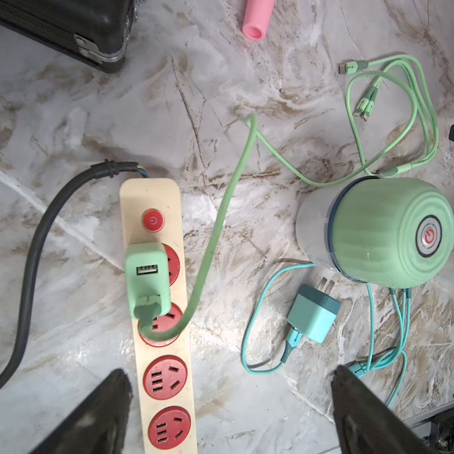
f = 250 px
> Which is farther from the gripper's fingertips, the mint green meat grinder or the teal adapter at (314, 314)? Return JSON.
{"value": "teal adapter"}
> Hey, quick one: is the power strip or the green adapter at (147, 283) farther from the gripper's fingertips? Return JSON.
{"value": "power strip"}
